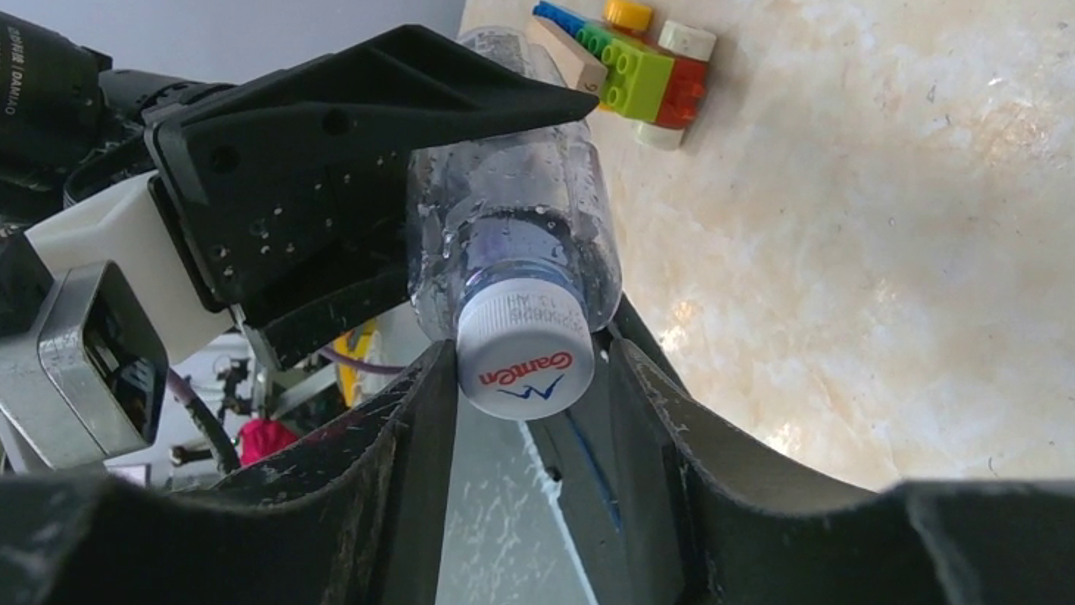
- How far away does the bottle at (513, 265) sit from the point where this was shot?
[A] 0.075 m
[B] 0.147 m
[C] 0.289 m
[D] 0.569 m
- [B]
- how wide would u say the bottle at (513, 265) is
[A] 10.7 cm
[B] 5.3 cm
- [B]
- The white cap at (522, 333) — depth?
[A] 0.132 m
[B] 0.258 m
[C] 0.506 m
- [A]
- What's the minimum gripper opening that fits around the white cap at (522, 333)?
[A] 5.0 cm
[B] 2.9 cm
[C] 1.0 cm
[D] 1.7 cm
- [B]
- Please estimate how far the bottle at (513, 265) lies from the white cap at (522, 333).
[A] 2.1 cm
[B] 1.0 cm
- [A]
